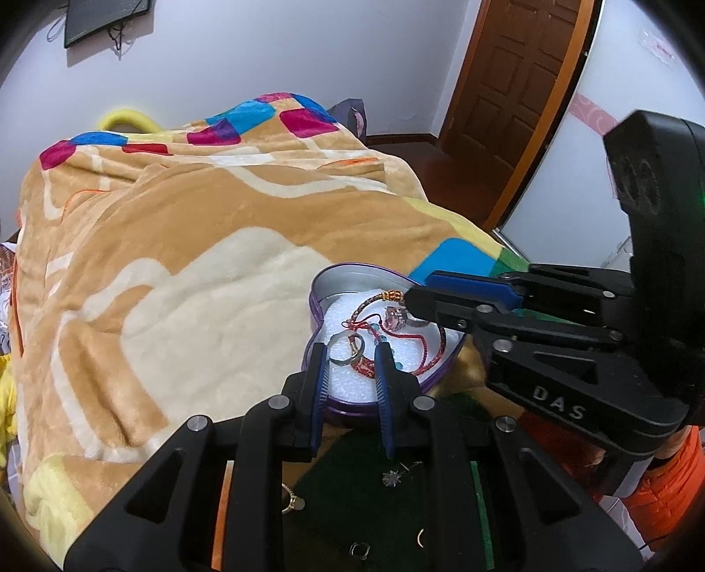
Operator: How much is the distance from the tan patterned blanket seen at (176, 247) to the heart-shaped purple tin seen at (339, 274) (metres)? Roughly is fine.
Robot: About 0.14 metres.
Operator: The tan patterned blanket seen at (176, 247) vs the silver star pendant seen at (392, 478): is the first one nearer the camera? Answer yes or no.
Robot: No
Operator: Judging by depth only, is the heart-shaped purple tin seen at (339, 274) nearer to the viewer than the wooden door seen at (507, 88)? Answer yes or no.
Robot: Yes
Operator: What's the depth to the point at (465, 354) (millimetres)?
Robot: I'd say 177 millimetres.
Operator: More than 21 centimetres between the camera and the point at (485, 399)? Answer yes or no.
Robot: No
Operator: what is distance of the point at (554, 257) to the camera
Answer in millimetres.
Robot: I'd say 939 millimetres.
